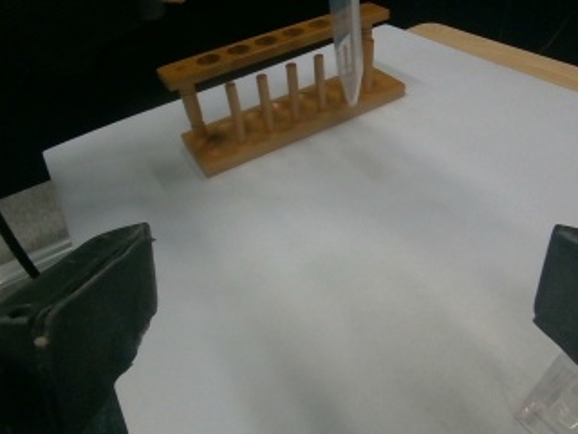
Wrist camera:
[INFO] the spot at pixel (x=371, y=292) observed depth (m): 0.26
[INFO] the spot at pixel (x=526, y=342) observed depth (m): 0.22
[INFO] the spot at pixel (x=557, y=199) observed depth (m): 0.30
[INFO] the spot at pixel (x=228, y=237) observed depth (m): 0.31
[INFO] the spot at pixel (x=69, y=170) observed depth (m): 0.41
[INFO] the spot at pixel (x=376, y=245) observed depth (m): 0.29
[INFO] depth of the spot at pixel (x=246, y=80) (m): 0.50
[INFO] 3D distance between the spot at pixel (x=246, y=80) and the spot at pixel (x=371, y=292) (m): 0.35
